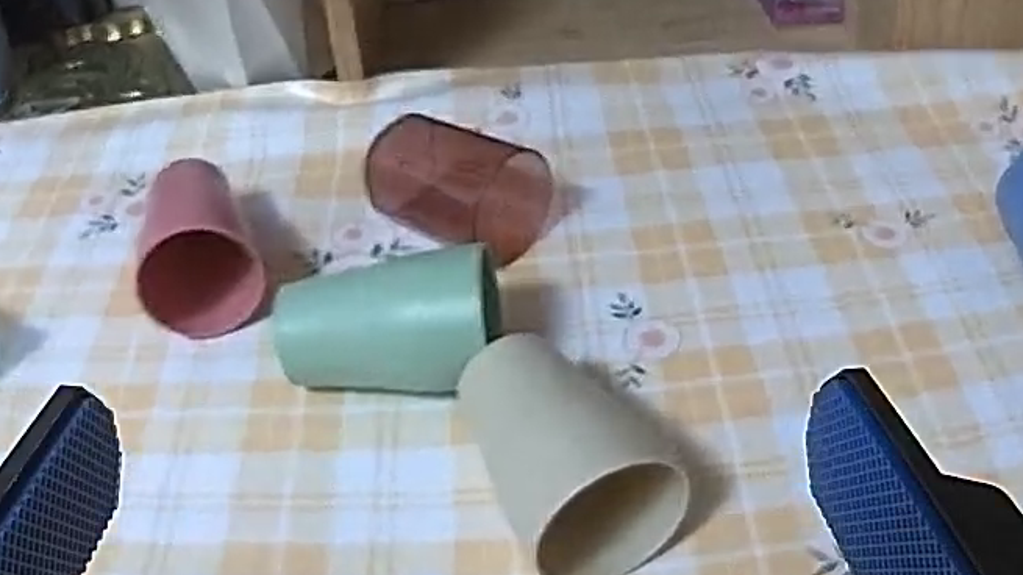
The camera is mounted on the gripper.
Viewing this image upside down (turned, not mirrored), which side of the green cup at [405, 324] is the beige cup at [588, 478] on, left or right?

left

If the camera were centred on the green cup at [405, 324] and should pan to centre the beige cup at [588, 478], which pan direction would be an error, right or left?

left

